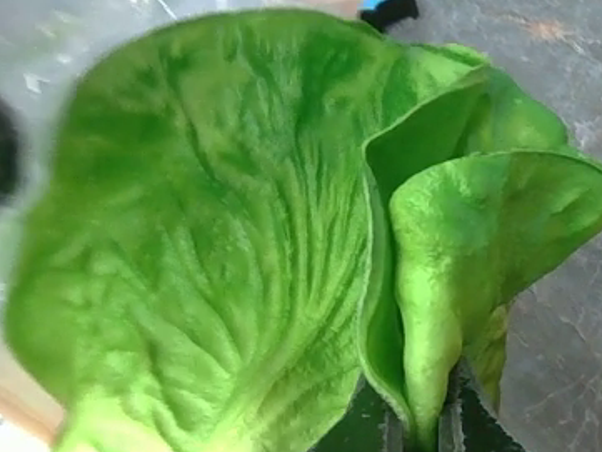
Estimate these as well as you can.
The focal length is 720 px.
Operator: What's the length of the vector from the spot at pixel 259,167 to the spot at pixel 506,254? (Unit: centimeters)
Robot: 5.3 cm
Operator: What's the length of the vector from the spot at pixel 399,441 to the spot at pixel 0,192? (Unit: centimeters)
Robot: 6.0 cm
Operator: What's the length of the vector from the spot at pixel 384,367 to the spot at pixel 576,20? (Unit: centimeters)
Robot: 32.3 cm
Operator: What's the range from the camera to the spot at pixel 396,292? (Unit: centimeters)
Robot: 10.7 cm
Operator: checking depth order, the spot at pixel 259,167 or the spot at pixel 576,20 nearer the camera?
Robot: The spot at pixel 259,167
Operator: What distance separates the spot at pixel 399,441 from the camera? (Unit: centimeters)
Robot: 9.5 cm
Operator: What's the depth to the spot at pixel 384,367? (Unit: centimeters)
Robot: 10.5 cm
